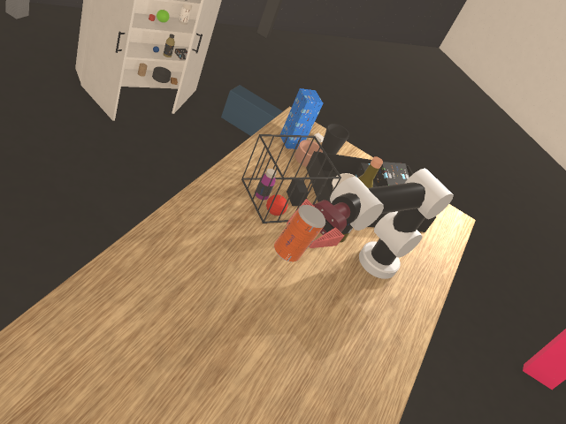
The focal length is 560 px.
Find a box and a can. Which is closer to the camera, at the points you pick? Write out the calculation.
Box: pixel (297, 192), depth: about 172.6 cm
Can: pixel (299, 233), depth: about 118.3 cm
Compare the depths: 118.3 < 172.6
Closer to the camera: can
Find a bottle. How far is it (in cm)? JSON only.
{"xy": [265, 185], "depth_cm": 168.8}
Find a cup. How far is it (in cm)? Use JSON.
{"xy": [334, 138], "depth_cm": 195.5}
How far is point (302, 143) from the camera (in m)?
1.947
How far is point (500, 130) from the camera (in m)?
5.004
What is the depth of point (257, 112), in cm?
349.3
